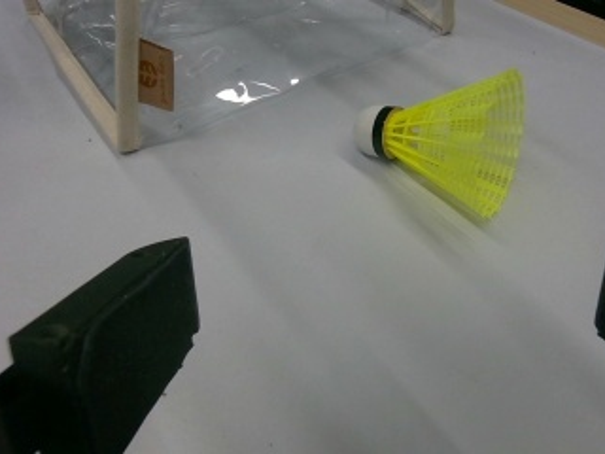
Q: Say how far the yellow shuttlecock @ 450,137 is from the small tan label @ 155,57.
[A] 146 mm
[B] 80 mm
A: A
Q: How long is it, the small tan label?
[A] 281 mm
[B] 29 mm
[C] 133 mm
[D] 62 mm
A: B
